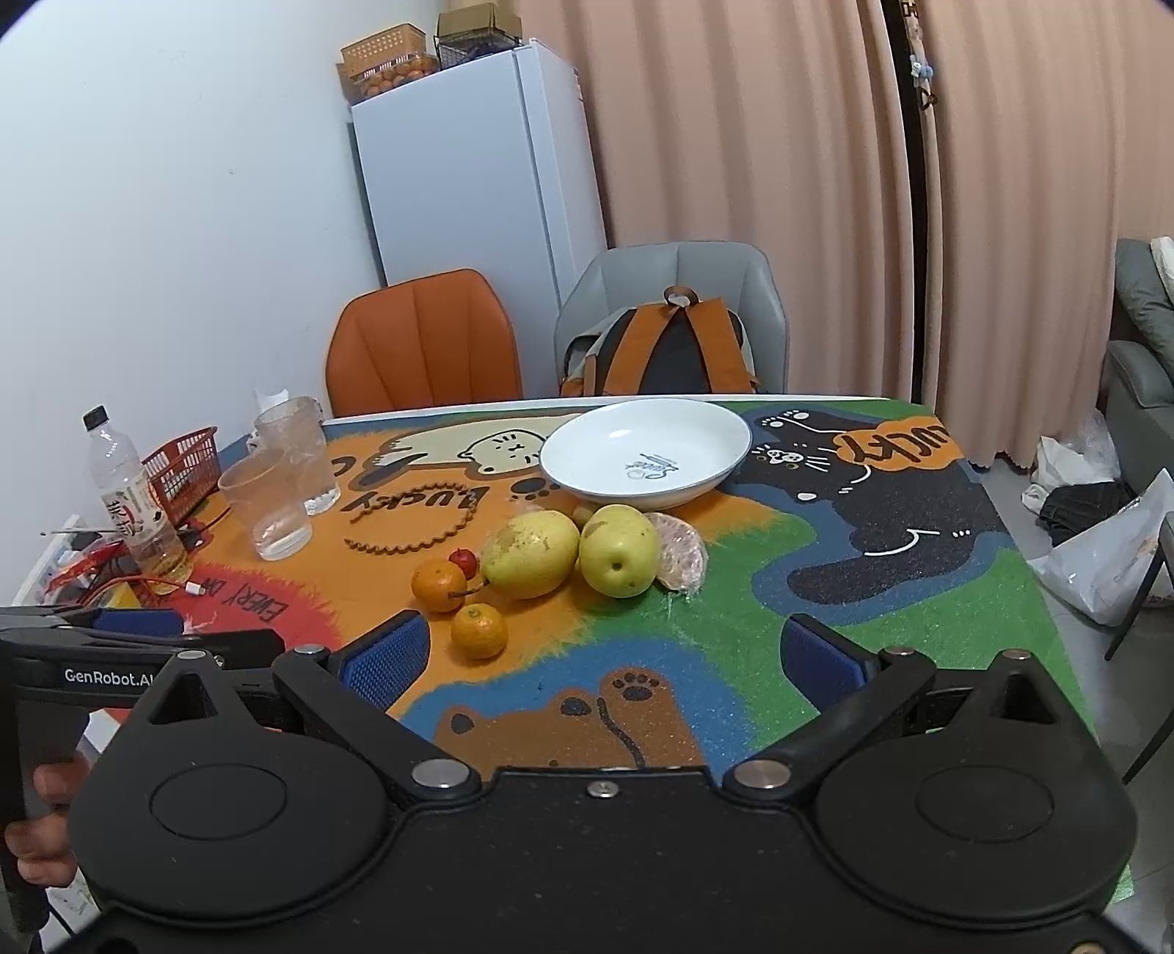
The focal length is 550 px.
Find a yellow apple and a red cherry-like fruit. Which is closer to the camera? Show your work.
Yellow apple: at (617, 544), depth ≈ 37.1 cm
Red cherry-like fruit: at (462, 558), depth ≈ 44.0 cm
Comparison: 37.1 < 44.0
Closer to the camera: yellow apple
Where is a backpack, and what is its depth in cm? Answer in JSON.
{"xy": [650, 349], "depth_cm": 96.3}
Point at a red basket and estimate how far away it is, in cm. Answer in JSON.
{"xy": [185, 468], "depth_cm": 70.3}
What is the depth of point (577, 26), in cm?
127.4
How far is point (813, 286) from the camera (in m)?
1.562
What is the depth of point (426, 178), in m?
1.188
